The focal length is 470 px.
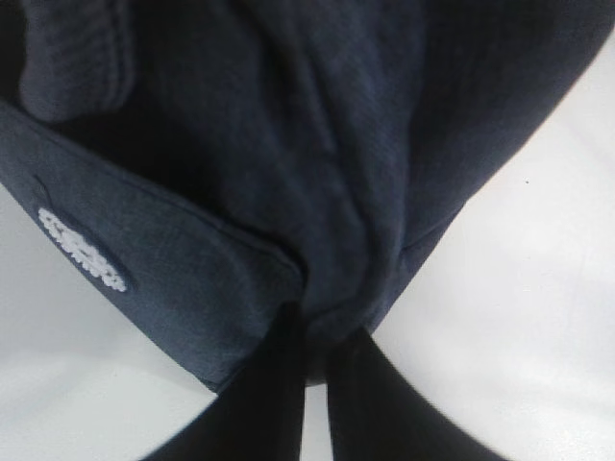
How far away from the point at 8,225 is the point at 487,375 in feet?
0.715

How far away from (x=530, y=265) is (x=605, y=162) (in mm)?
90

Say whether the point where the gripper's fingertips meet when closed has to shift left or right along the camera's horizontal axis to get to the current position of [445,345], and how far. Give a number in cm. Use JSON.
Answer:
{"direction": "right", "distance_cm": 6.2}

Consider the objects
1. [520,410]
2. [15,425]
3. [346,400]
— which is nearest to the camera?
[346,400]

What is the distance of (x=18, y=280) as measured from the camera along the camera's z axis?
0.186m

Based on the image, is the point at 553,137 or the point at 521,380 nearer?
the point at 521,380

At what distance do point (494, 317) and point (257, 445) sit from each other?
196 millimetres

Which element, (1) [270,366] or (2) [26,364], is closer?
(1) [270,366]

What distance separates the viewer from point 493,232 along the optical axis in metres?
0.248

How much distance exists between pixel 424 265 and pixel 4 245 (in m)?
0.182

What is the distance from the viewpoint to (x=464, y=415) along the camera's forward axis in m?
0.214

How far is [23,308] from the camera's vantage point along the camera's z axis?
18.3 centimetres

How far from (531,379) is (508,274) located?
0.051 m

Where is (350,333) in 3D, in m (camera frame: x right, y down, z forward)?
(0.009, 0.025, 0.100)

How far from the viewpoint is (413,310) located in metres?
0.222

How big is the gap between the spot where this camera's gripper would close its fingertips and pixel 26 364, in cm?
12.3

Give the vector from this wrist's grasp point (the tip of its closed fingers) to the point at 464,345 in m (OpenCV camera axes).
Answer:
(0.072, 0.030, 0.103)

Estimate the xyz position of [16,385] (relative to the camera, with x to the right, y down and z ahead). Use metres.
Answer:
(-0.106, 0.062, 0.174)

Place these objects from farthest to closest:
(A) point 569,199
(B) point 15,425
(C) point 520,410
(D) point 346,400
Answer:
1. (A) point 569,199
2. (C) point 520,410
3. (B) point 15,425
4. (D) point 346,400

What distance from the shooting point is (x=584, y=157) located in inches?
10.99

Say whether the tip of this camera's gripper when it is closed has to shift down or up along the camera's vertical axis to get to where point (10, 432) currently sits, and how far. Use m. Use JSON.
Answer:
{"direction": "down", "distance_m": 0.046}

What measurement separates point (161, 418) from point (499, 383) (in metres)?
0.151

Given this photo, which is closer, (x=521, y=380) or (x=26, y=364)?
(x=26, y=364)

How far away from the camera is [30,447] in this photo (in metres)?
0.170

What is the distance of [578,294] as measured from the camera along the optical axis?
9.80 inches

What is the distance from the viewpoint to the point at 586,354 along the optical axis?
0.239m

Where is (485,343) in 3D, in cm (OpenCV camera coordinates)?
(8.5, 6.1, 22.7)
